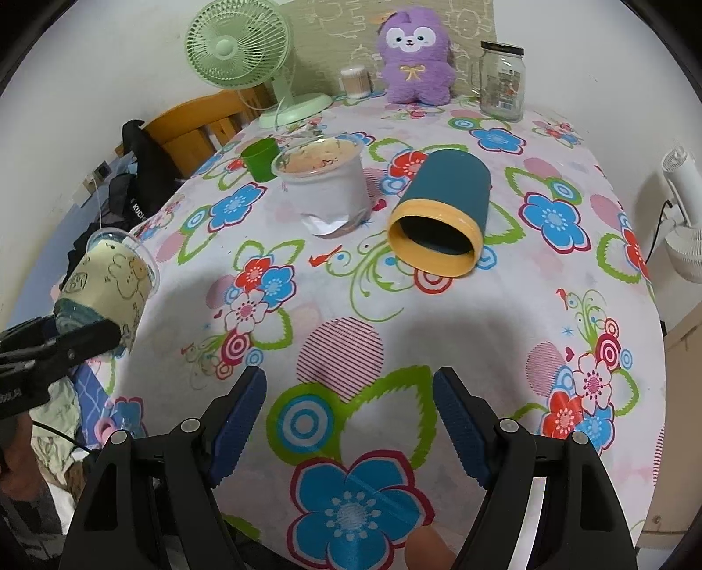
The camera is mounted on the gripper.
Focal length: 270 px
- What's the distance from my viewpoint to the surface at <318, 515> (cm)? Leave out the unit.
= 12.2
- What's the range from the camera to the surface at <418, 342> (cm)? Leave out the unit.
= 17.0
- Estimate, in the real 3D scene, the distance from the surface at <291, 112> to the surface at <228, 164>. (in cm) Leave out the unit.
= 17.3
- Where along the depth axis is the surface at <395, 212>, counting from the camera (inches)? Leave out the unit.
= 6.7
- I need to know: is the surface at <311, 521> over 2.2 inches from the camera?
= Yes.
